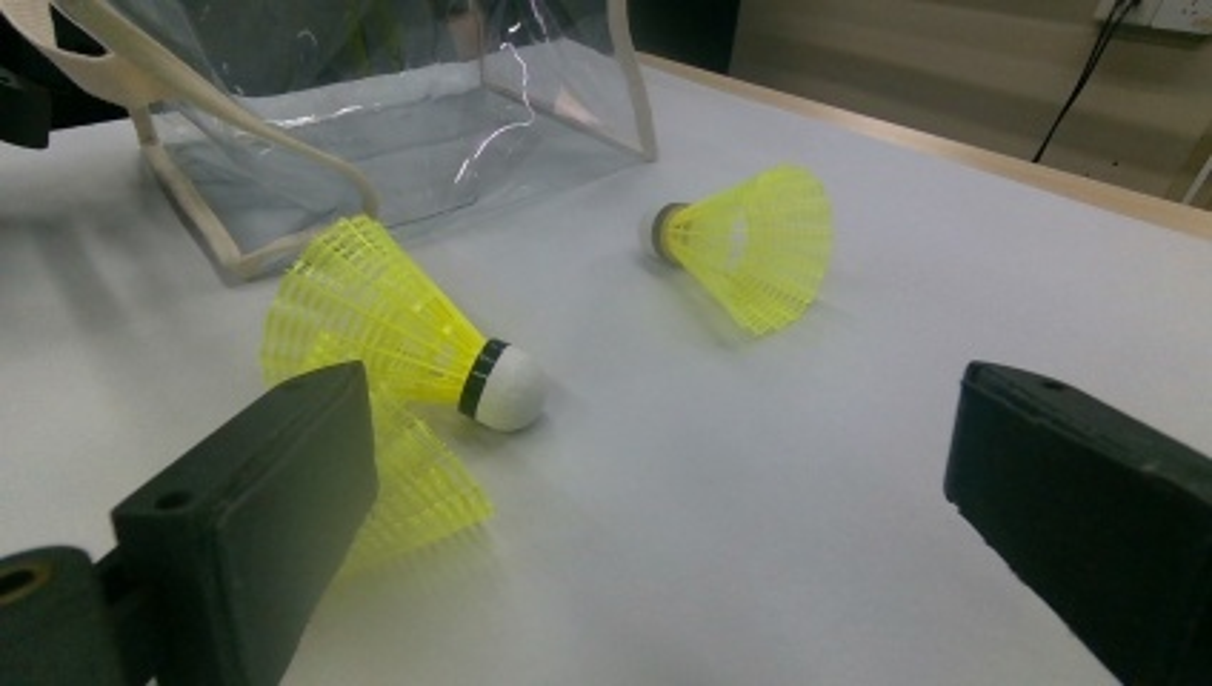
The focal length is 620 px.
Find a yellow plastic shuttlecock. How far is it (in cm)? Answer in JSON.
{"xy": [747, 235], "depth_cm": 26.7}
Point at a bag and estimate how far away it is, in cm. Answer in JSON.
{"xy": [401, 110], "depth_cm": 45.0}
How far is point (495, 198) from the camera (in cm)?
33.8
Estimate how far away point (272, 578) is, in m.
0.064
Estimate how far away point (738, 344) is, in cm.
24.0
